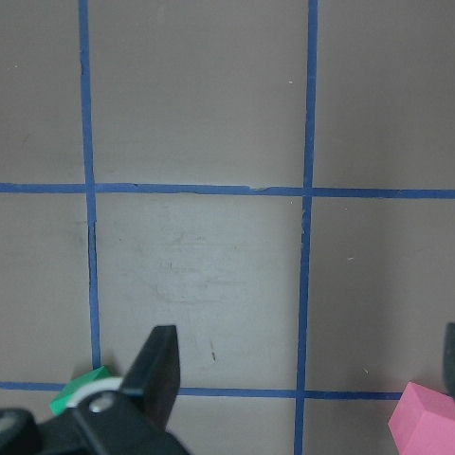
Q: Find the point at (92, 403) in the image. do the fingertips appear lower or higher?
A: In the image, the fingertips appear higher than the point at (92, 403).
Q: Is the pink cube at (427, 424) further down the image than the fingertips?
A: Yes.
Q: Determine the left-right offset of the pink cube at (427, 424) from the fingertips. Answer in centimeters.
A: Just about 13.5 cm right.
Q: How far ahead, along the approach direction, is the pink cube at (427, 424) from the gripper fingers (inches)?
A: That'd be 10.1 in.
